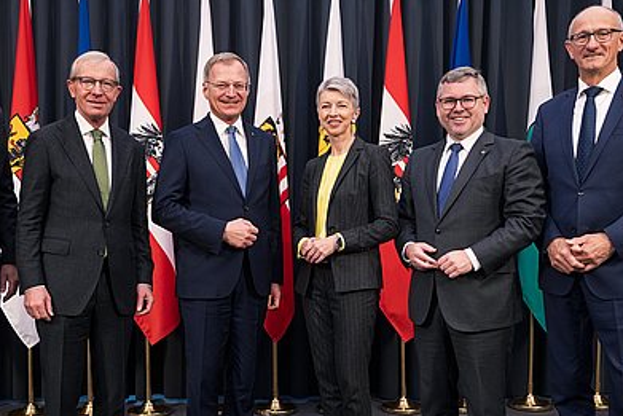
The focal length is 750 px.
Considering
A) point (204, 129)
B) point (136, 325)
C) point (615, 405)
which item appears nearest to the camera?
point (615, 405)

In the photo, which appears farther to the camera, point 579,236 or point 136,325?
point 136,325

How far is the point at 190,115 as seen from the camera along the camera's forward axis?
4.82m

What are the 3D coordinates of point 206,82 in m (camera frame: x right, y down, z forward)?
(-0.41, -0.48, 2.98)

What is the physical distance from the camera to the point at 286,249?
4284 mm

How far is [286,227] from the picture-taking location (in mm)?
4303

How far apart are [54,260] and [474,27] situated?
3.24 m

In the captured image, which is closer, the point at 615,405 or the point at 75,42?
the point at 615,405

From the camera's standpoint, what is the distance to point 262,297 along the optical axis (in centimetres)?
298

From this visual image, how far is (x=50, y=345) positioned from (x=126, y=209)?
1.83 ft

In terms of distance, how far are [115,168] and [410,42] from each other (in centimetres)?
266

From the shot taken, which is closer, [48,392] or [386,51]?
[48,392]

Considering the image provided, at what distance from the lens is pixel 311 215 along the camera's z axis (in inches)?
119

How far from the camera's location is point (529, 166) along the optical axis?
2646 millimetres

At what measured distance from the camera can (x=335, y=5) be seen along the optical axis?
463 centimetres

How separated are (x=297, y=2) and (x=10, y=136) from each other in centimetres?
190

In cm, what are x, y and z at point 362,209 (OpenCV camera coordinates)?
(20, 1, 293)

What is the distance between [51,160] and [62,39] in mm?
2330

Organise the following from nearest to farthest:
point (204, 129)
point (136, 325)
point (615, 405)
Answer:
point (615, 405), point (204, 129), point (136, 325)

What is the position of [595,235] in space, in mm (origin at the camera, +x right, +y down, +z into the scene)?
(904, 89, 2422)

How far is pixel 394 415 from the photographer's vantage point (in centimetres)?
431

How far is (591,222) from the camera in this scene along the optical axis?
250 centimetres

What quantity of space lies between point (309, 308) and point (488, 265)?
0.76 m
